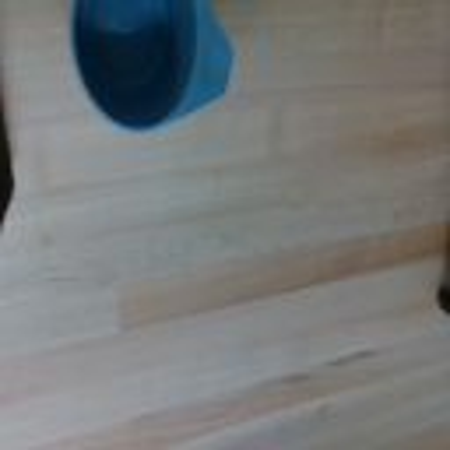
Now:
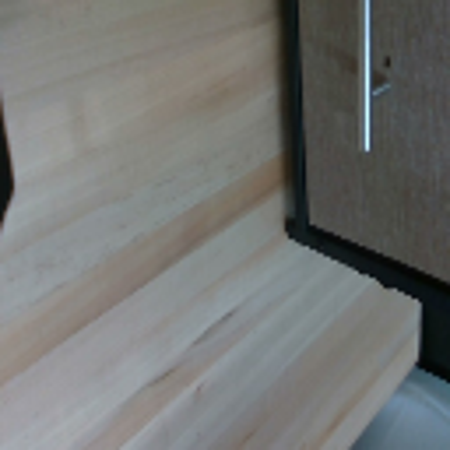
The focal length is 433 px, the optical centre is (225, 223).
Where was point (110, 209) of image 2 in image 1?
[284, 213]
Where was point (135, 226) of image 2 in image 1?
[300, 236]
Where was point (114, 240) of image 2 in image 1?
[281, 241]
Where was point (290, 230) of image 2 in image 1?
[444, 301]
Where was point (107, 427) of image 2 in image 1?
[239, 398]
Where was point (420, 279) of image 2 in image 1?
out of view
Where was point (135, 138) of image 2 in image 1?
[318, 161]
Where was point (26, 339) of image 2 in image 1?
[198, 292]
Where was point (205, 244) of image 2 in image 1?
[357, 277]
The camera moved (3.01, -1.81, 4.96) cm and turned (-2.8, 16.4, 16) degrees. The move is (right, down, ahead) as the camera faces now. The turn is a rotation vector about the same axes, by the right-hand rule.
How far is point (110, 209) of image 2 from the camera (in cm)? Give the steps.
Match in image 1: (284, 213)
Lens distortion: small
With the camera's turn undone = (284, 213) rotated by (2.8, -16.4, -16) degrees = (153, 193)
Disparity in x = 153 - 110 = 43 px
Pixels from centre = 153 - 225 = -72 px
Depth = (focal length * move right - pixels from centre * move ahead) / disparity = (433 * 3.01 - (-72) * 4.96) / 43 = (1303.33 - (-357.12)) / 43 = 1660.45 / 43 = 38.6 cm
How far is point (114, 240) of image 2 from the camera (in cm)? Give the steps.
Match in image 1: (281, 241)
Lens distortion: small, but non-square pixels can throw off triangulation
Depth by eye: about 39.9 cm
